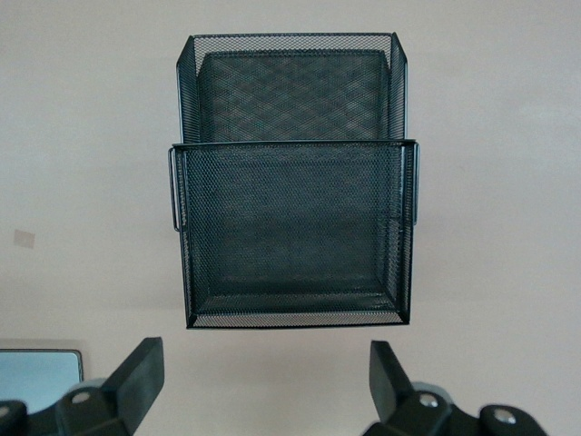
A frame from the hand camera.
Before grasping the basket located at (293, 199), what lateral and vertical alignment move is needed, in mm? Positive means right and down.
15, -48
